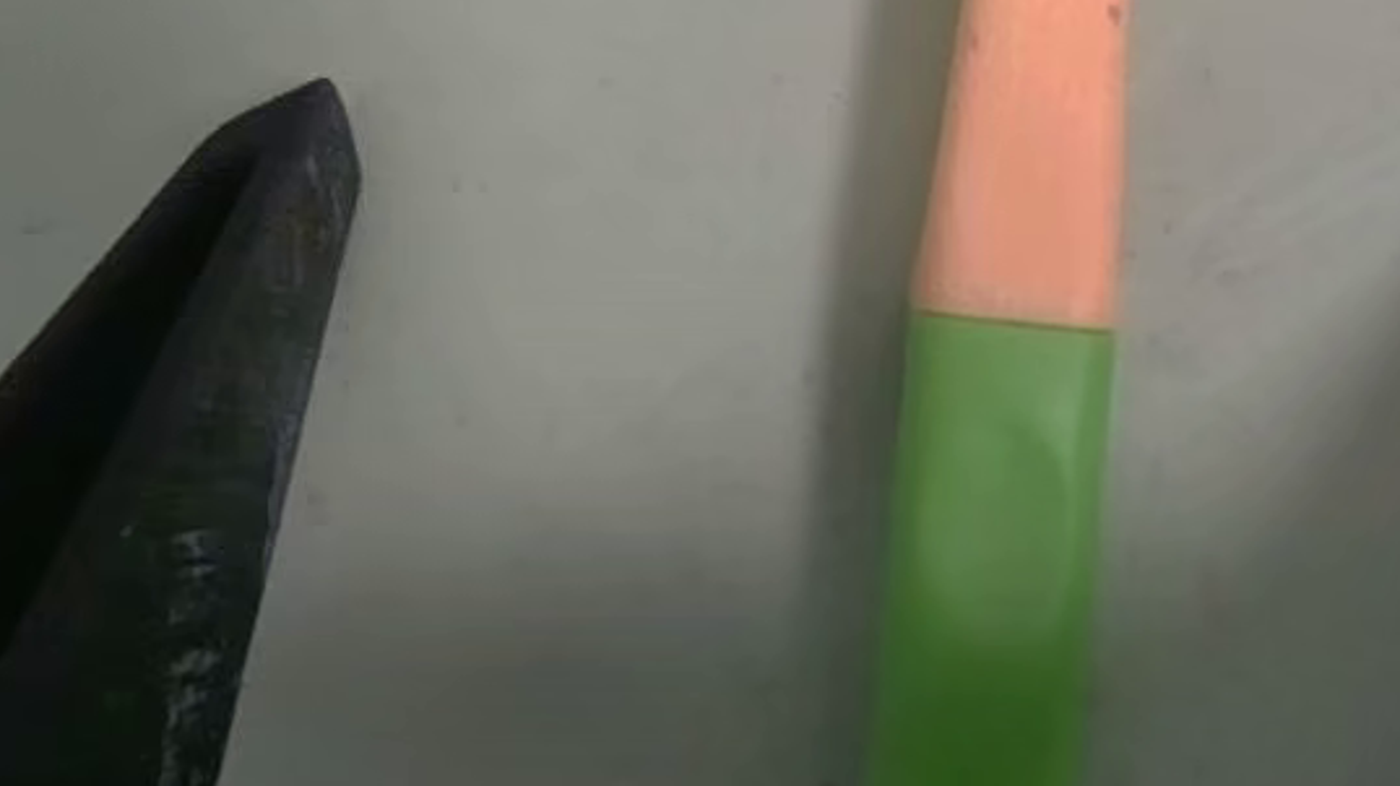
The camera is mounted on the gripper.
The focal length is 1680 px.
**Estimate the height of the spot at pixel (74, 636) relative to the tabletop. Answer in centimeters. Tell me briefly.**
Relative to the tabletop, the height of the spot at pixel (74, 636) is 4.9 cm.

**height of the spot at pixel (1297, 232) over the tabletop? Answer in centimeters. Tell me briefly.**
The spot at pixel (1297, 232) is 0.0 cm above the tabletop.

